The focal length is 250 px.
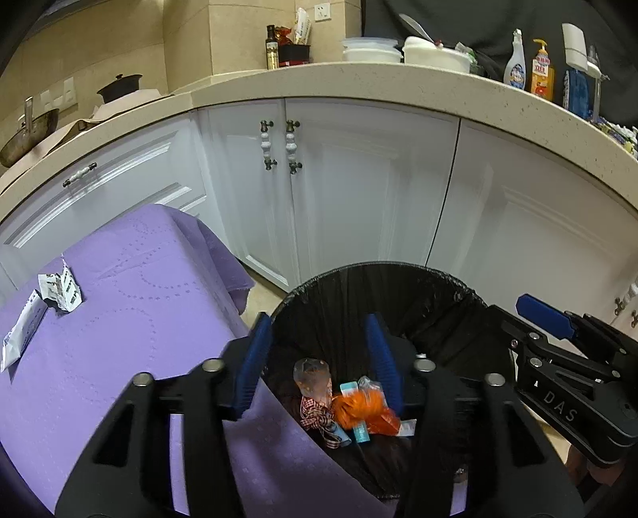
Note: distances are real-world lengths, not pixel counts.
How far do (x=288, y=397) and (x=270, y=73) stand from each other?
1.791 feet

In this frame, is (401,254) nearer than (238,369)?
No

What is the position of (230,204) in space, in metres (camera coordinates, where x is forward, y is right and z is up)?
(0.806, -0.307, 0.190)

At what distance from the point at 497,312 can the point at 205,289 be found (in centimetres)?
22.9

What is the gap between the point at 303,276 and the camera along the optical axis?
0.759m

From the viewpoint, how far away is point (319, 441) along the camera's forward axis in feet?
0.765

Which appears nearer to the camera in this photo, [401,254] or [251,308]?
[401,254]

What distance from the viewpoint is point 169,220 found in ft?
0.954

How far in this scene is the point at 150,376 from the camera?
65 millimetres

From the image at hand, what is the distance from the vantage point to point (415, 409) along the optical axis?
0.200ft

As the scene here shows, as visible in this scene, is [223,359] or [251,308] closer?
[223,359]

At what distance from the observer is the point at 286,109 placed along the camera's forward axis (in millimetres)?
441

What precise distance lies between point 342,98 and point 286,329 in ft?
1.220

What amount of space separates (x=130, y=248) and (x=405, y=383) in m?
0.313

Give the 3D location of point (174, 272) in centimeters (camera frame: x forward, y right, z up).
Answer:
(20.7, -13.8, -1.3)

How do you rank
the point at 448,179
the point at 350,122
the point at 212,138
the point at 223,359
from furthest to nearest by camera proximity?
the point at 212,138
the point at 350,122
the point at 448,179
the point at 223,359

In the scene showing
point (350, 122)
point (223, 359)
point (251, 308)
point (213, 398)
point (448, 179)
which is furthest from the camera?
point (251, 308)

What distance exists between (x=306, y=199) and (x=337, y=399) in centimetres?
42.8

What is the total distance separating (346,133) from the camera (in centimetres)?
40.1

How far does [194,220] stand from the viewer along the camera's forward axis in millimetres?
407

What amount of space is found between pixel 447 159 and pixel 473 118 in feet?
0.291

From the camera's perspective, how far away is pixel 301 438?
4.31 inches

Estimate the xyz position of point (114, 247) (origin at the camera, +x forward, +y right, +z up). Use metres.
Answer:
(0.240, -0.266, 0.014)
